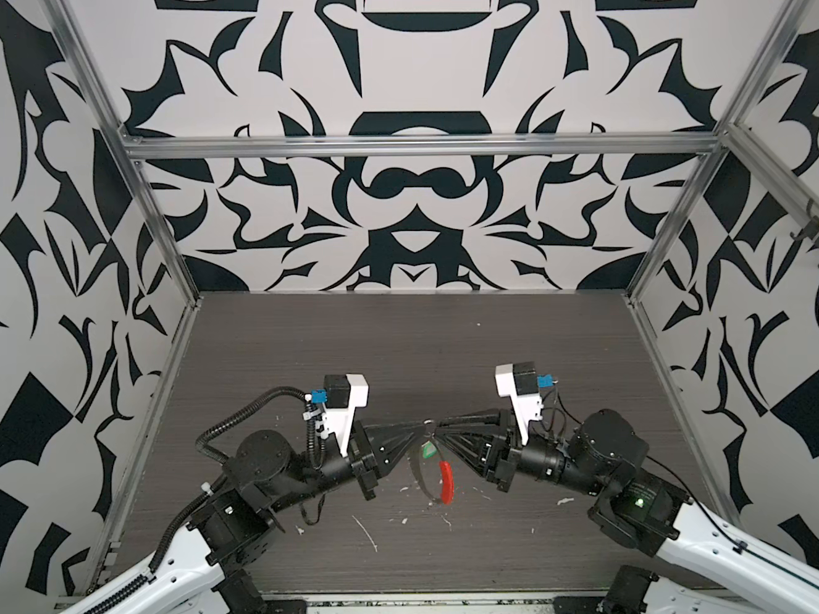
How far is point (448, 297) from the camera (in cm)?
124.4
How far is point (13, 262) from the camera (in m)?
0.699
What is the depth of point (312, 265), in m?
1.205
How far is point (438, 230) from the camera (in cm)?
113.3
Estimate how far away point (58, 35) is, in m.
0.784
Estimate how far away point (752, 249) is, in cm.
87.5
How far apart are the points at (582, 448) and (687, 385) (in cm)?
75.2
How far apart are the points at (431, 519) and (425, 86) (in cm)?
80.6
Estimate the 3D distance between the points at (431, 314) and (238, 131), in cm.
62.2
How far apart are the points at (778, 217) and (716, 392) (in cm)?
35.5
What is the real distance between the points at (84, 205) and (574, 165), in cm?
98.1
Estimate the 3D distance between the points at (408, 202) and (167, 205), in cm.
55.0
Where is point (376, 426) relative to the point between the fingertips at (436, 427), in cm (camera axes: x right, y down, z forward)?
-7.6, -0.5, -2.5
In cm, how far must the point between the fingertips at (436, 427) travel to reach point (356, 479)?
12.6
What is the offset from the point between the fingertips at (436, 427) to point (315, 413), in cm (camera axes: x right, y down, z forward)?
-14.3, -2.8, -7.0
